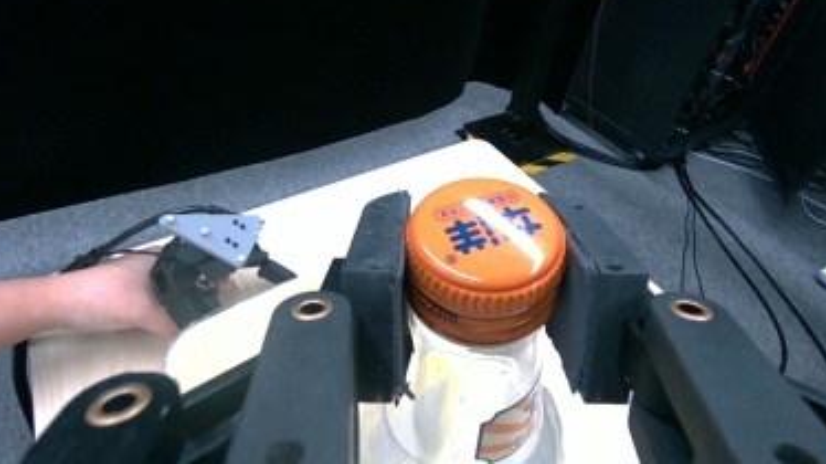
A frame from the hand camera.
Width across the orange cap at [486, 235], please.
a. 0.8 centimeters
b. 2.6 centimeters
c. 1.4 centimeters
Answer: b
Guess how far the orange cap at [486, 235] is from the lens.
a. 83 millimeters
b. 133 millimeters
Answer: a
